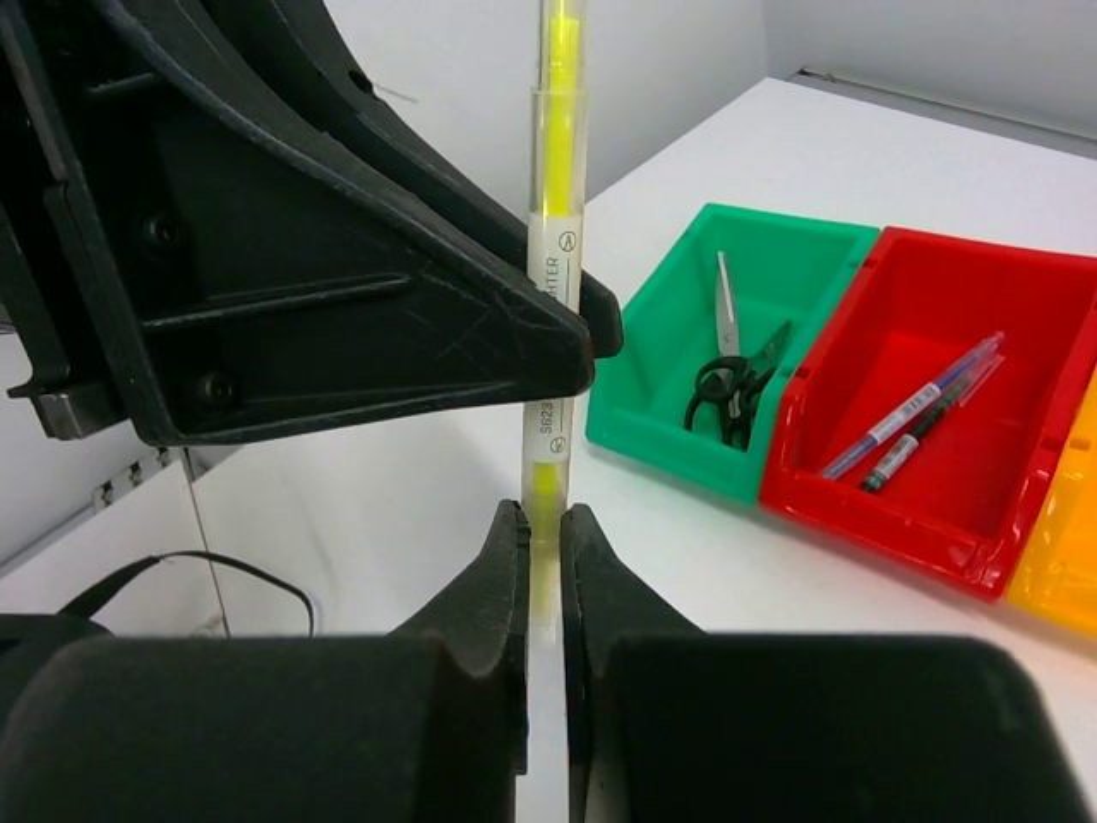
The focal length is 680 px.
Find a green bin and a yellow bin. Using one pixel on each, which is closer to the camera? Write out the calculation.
Green bin: at (794, 266), depth ≈ 43.3 cm
Yellow bin: at (1053, 583), depth ≈ 28.0 cm
Compare the depths: 28.0 < 43.3
Closer: yellow bin
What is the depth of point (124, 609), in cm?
50.3
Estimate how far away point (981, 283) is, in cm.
36.7
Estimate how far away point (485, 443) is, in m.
0.494
